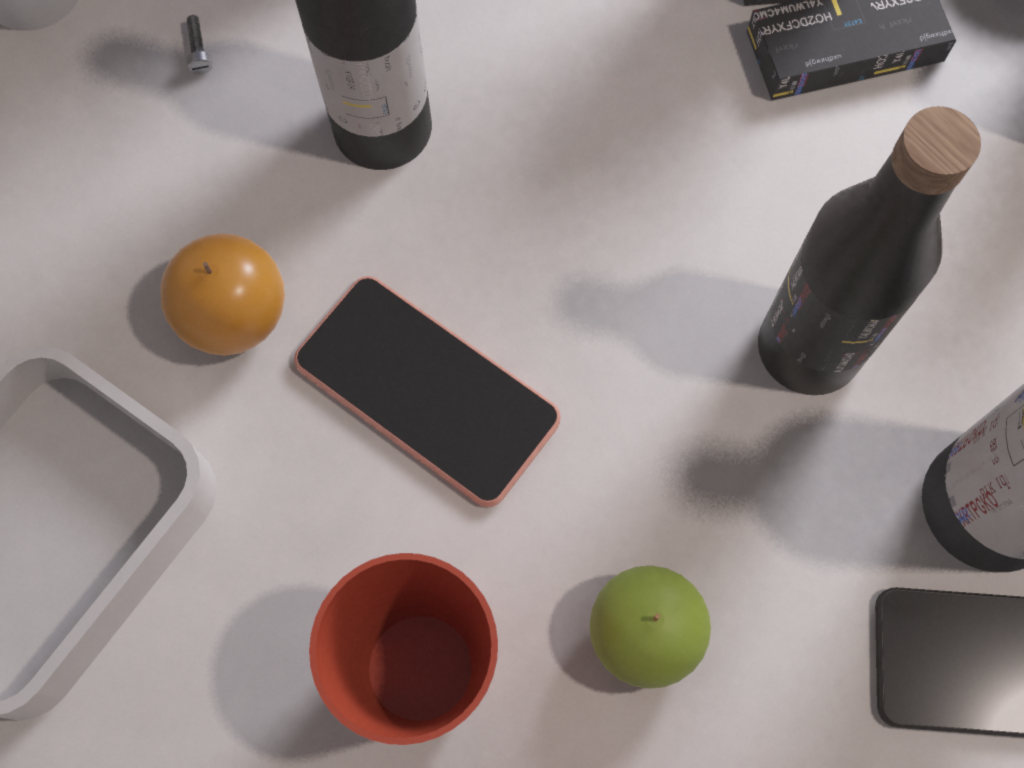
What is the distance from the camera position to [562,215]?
0.728 meters

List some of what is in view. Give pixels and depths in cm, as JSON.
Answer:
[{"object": "bottle", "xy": [867, 258], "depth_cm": 54.3}, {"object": "box", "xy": [845, 41], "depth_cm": 73.7}]

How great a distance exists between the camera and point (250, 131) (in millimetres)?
747

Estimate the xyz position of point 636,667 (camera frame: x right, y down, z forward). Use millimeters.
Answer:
(60, 138, 600)

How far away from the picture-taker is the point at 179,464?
678 mm

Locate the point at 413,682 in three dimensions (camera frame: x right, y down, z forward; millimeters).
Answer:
(-51, 154, 640)

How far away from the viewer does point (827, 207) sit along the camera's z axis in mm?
567

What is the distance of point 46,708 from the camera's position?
633 mm

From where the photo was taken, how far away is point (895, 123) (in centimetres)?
74.6

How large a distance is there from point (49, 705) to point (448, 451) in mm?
243

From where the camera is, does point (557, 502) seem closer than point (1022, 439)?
No

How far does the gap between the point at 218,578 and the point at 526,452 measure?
17.8 cm

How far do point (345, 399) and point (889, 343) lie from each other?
0.308 m

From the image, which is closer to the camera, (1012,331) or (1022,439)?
(1022,439)

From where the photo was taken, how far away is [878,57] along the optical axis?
733 millimetres

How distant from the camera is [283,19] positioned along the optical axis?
77.2 centimetres

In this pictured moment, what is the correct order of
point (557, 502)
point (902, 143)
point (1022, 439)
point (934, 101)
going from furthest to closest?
1. point (934, 101)
2. point (557, 502)
3. point (1022, 439)
4. point (902, 143)

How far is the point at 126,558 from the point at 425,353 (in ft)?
0.640
